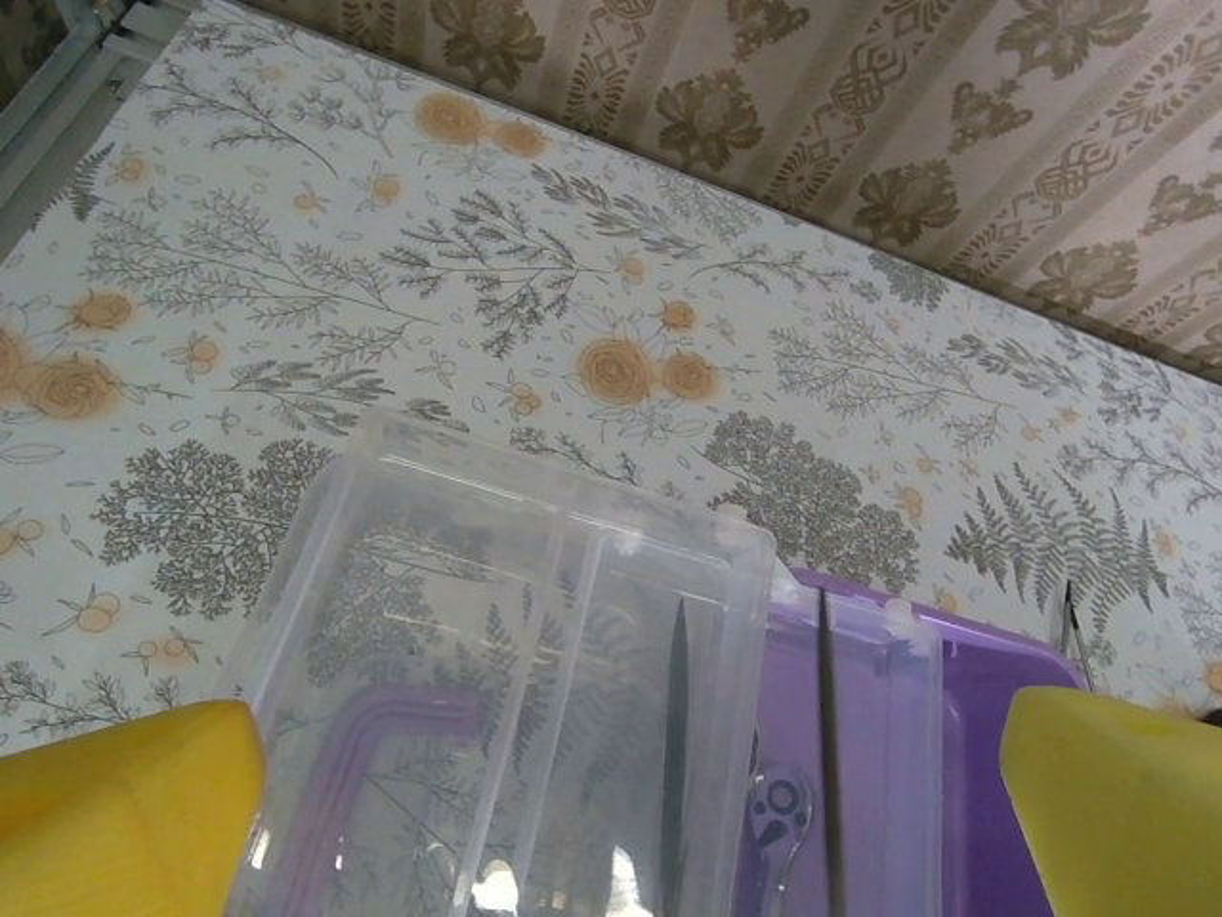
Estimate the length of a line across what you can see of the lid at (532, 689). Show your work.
Real span ≈ 21.2 cm
Opposite edges: (235, 655), (753, 716)
Span in the image = √((753 - 235)² + (716 - 655)²) = 522 px
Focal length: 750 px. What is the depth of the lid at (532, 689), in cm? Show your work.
Distance from the camera = focal length · real span / span in the image = 750 · 21.2 / 522 = 30.5 cm
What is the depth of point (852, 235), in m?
0.513
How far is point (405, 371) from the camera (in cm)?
35.5
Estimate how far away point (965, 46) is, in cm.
39.1
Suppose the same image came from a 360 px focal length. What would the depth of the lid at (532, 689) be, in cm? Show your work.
Distance from the camera = focal length · real span / span in the image = 360 · 21.2 / 522 = 14.6 cm
